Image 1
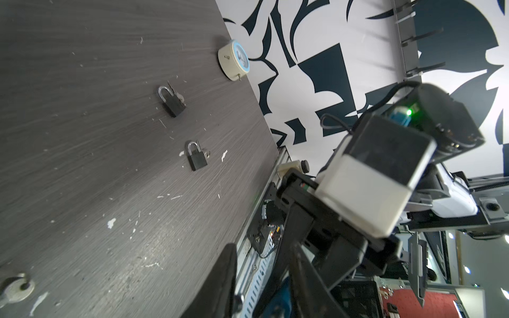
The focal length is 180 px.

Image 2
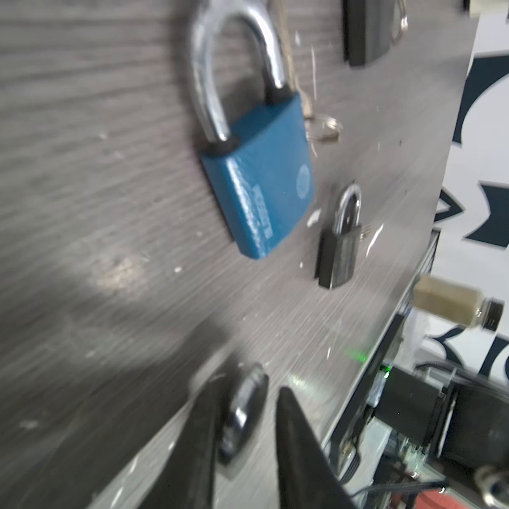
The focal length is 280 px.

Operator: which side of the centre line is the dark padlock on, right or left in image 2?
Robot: Right
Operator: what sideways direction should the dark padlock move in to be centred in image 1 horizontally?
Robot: Right
